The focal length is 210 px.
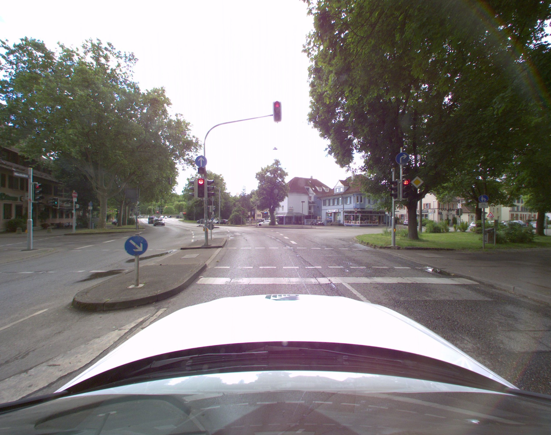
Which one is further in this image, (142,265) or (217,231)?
(217,231)

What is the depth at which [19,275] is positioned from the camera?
5.75m

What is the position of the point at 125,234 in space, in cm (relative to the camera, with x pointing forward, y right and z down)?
(2109, -1570, 181)

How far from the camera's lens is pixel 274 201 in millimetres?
38620

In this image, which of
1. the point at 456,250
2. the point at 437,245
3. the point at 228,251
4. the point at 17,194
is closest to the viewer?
the point at 228,251

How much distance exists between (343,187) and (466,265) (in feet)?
140

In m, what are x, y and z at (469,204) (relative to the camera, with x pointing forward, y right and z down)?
(23.72, 21.87, -1.40)

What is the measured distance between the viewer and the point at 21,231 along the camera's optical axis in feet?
64.2

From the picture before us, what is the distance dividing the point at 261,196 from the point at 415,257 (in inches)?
1180

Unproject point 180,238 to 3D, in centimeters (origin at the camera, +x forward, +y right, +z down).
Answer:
(1615, -773, 170)

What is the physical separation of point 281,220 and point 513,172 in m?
50.0

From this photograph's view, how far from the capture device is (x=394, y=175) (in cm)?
1256

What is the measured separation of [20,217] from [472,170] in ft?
131

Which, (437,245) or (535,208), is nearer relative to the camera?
(437,245)

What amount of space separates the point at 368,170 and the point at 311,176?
50.8 m

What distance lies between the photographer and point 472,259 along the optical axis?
783 cm

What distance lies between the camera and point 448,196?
2183cm

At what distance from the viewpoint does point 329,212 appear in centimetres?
5220

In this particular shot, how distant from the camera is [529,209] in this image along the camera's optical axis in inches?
689

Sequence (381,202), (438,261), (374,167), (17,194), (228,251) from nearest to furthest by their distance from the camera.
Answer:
(438,261)
(228,251)
(381,202)
(374,167)
(17,194)

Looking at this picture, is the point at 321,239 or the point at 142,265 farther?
the point at 321,239

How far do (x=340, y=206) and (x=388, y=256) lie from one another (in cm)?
4140

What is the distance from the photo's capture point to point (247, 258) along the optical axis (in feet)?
24.9
